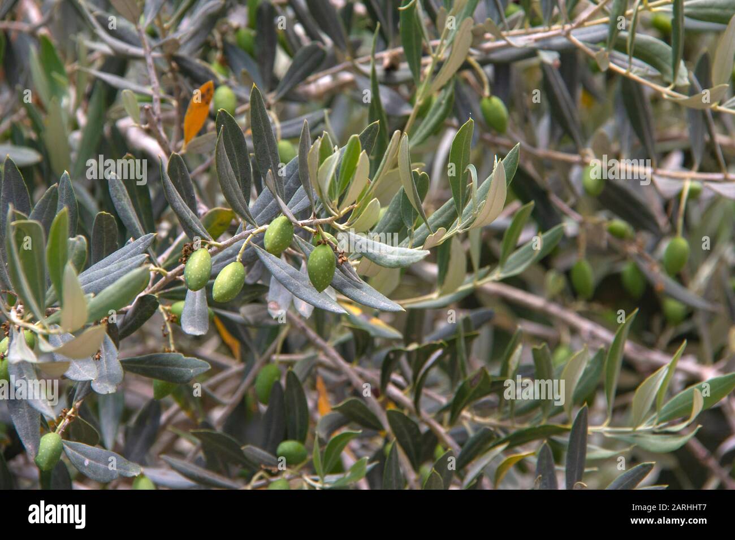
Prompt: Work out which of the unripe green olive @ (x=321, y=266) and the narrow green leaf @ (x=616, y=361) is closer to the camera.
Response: The unripe green olive.

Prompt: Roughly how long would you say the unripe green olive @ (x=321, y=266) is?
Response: About 0.018 metres.

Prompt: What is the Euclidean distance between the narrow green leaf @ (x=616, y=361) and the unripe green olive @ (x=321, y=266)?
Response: About 0.189 metres.

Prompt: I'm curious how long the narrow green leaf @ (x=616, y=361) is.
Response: About 0.054 metres.

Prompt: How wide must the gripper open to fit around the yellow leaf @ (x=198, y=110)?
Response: About 0.011 metres.

